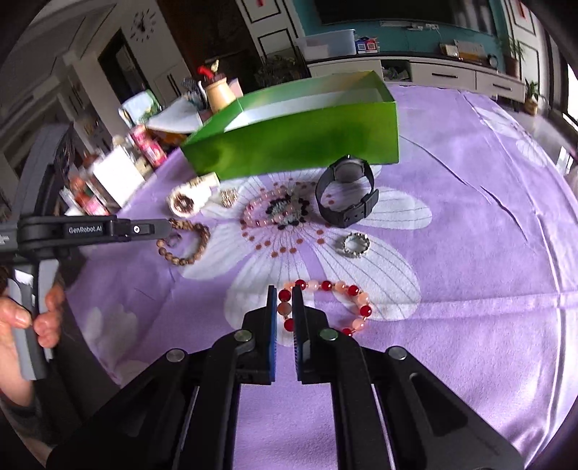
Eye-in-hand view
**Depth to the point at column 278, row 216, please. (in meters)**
It's 0.214 m away.

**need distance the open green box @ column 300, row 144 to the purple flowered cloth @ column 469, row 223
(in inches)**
7.5 in or so.

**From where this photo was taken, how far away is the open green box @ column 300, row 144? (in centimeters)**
I'd say 23.1 cm.

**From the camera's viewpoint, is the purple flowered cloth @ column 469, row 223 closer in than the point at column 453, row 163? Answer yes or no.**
Yes.

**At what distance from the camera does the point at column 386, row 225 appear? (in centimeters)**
Estimated at 17.2 cm.

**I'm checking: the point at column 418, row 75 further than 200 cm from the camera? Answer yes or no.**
No.

